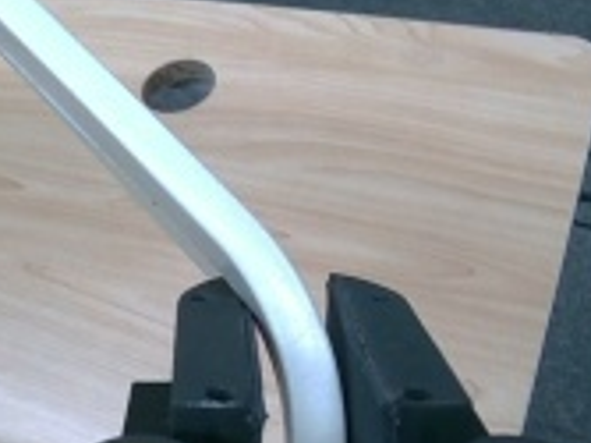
Which is closest to the camera between the point at (185,115) and the point at (433,295)? Reply in plain English.
Answer: That's the point at (433,295).
